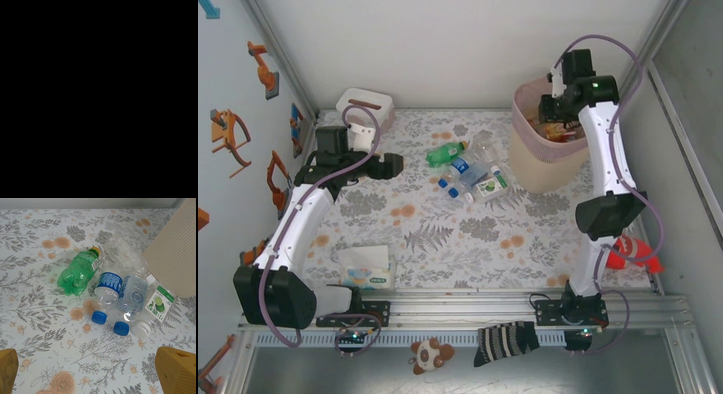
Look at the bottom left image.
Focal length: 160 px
Input: How much distance separates the camera from the green bottle seen at column 78, row 273 (millimeters)?
Output: approx. 326 mm
Input: I need to line up with the green bottle seen at column 78, row 273. How far sideways (millimeters)?
Output: 13 mm to the left
Input: Check whether the blue-capped bottle seen at column 107, row 289 sits less than 580 mm away from the jaw tips.
Output: yes
